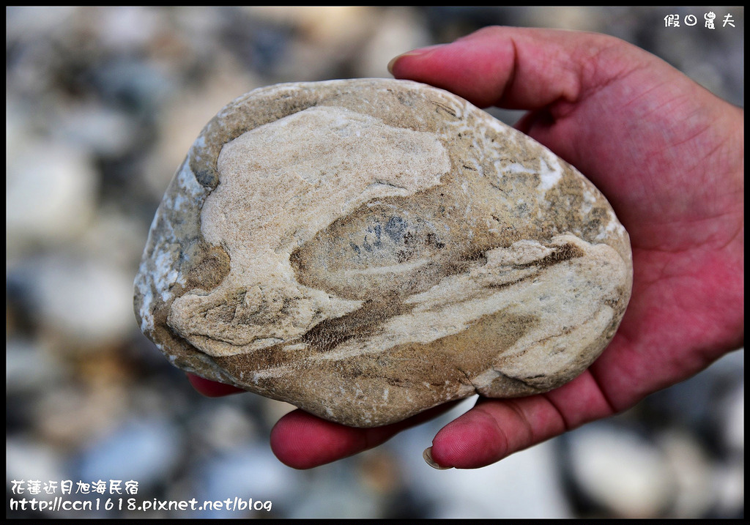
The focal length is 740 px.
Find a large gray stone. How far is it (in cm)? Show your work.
Location: (379, 255)
Endpoints: (150, 240), (630, 270)
Apparent size = sqrt((630 - 150)**2 + (270 - 240)**2) = 481 px
True size ~ 13.5 cm
Depth = focal length * true size / apparent size = 740 * 13.5 / 481 = 20.8 cm
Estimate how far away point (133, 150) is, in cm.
30.4
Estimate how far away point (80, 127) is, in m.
0.301
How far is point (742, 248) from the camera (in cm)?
24.2
